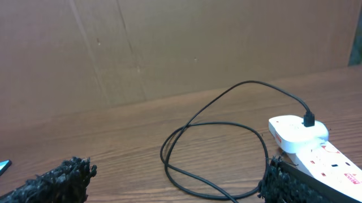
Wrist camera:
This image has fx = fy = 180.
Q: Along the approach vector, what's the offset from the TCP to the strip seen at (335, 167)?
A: 118 mm
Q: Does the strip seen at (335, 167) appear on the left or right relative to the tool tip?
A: right
